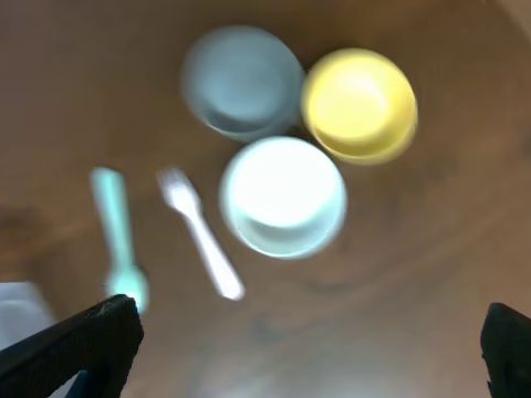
With respect to the fingers, the yellow bowl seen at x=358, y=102 is located on the right.
The approach depth from the fingertips to the yellow bowl is about 14.2 inches.
